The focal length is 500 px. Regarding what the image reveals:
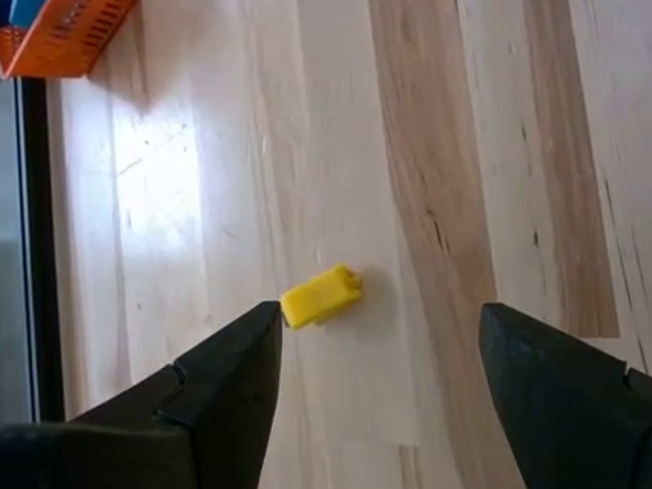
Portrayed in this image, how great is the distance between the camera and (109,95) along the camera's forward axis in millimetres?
379

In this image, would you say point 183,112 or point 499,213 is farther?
point 183,112

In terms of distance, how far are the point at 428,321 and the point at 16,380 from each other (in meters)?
2.554

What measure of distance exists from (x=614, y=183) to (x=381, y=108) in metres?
0.110

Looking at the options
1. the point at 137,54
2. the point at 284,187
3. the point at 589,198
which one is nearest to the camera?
the point at 589,198

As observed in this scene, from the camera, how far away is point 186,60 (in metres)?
0.329

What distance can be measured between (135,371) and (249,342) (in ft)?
1.003

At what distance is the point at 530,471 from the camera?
0.084 meters

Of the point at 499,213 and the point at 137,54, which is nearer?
the point at 499,213

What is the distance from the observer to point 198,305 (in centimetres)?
31.7

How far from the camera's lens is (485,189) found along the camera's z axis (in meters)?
0.213

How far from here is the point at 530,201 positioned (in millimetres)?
202

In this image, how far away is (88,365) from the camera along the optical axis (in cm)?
39.1

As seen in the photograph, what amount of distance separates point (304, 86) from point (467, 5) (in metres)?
0.093

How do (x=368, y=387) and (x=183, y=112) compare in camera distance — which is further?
(x=183, y=112)

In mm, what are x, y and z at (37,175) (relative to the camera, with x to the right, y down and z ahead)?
(-244, -58, 423)

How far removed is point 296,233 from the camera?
0.894 ft

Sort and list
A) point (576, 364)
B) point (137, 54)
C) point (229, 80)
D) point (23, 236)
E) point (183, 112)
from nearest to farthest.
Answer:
point (576, 364) → point (229, 80) → point (183, 112) → point (137, 54) → point (23, 236)

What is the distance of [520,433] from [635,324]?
0.122 m

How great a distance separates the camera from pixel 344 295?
0.236 m

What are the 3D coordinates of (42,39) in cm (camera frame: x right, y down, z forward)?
(-19.4, -14.0, 34.1)

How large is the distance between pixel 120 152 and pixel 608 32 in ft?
1.044

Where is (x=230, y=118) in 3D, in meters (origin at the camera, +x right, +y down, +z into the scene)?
(-0.058, -0.076, 0.304)
